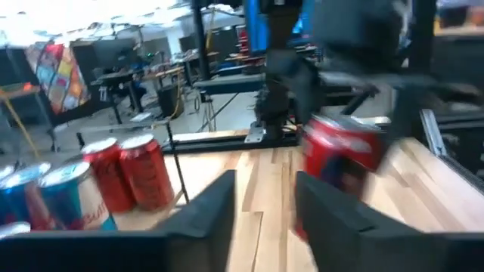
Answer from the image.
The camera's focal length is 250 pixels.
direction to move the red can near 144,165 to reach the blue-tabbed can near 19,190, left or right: left
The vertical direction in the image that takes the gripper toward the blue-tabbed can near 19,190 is down.
